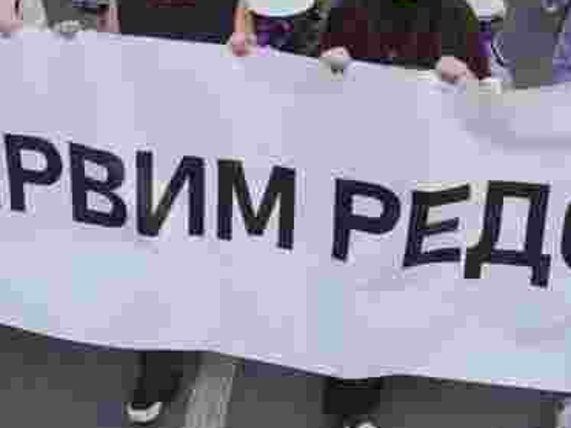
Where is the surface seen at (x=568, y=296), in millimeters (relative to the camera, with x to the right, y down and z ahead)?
(907, 255, 3114)

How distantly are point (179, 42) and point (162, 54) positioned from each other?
7 cm

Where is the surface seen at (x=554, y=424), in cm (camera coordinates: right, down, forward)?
(95, 73, 349)

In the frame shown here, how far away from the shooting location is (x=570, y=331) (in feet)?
10.4

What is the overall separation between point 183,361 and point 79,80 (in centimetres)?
123

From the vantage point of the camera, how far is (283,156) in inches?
119

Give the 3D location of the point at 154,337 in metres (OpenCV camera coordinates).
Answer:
(-0.45, 0.42, 3.35)

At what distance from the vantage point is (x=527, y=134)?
289 centimetres

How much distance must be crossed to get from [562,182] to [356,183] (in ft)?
2.08

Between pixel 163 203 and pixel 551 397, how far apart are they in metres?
1.61

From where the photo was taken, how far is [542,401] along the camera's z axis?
360 centimetres

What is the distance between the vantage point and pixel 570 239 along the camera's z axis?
3.03 meters

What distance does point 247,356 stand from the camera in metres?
3.31

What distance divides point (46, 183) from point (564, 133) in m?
1.70

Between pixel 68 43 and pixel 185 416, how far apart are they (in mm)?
1395

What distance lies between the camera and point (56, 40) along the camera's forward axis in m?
3.03

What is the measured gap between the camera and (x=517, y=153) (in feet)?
9.58

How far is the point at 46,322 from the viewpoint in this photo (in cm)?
344
